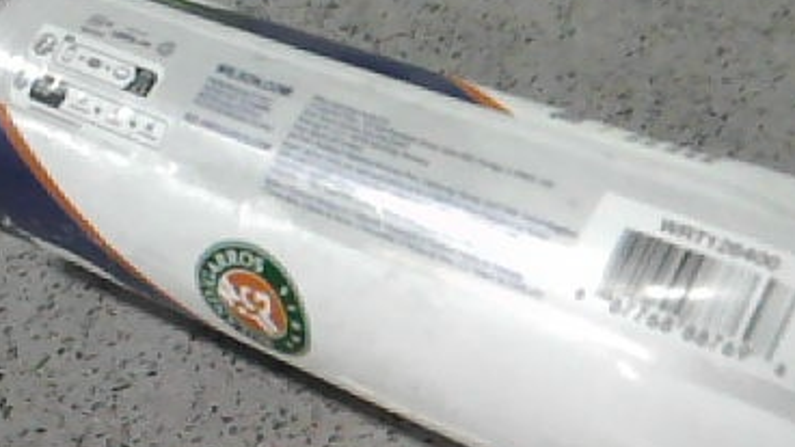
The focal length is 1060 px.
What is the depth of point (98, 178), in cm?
23.2
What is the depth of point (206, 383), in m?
0.271
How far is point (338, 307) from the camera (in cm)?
21.7
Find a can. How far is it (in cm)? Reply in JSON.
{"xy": [647, 322], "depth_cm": 18.7}
